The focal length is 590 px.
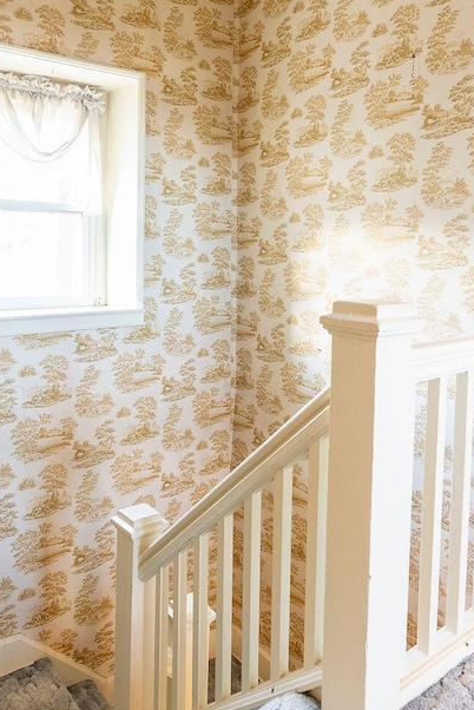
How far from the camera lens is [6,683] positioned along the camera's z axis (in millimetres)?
2729

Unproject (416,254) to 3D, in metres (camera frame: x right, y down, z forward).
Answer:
(0.73, -0.42, 2.41)

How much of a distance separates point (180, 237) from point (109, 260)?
400 mm

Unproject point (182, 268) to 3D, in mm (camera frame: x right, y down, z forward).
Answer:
(-297, -473, 3117)

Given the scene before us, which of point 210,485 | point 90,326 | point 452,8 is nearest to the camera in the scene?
point 452,8

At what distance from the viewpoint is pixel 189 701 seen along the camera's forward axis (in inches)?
84.7

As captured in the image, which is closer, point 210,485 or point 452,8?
point 452,8

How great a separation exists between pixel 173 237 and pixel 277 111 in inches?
33.8

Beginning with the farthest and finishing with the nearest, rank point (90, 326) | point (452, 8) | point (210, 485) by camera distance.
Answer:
1. point (210, 485)
2. point (90, 326)
3. point (452, 8)

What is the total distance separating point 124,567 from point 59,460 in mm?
948

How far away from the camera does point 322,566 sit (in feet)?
4.55

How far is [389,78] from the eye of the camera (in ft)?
7.92

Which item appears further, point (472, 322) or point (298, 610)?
point (298, 610)

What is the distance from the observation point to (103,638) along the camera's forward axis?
3140 millimetres

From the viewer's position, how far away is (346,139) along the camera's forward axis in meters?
2.64

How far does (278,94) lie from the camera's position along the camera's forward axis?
296cm

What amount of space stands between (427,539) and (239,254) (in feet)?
7.32

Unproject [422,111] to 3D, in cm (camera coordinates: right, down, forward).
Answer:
(75, -98, 230)

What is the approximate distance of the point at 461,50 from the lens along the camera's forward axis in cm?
214

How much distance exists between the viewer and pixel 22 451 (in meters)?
2.70

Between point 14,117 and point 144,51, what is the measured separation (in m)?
0.72

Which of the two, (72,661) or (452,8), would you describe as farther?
(72,661)

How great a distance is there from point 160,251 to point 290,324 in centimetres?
78
